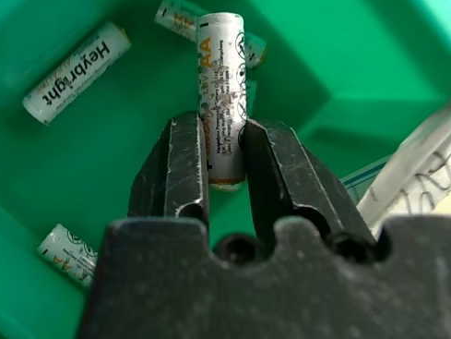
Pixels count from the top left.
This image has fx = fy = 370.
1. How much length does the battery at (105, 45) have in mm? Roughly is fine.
52mm
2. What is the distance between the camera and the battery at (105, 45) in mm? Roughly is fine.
156mm
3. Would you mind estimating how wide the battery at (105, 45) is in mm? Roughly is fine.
14mm
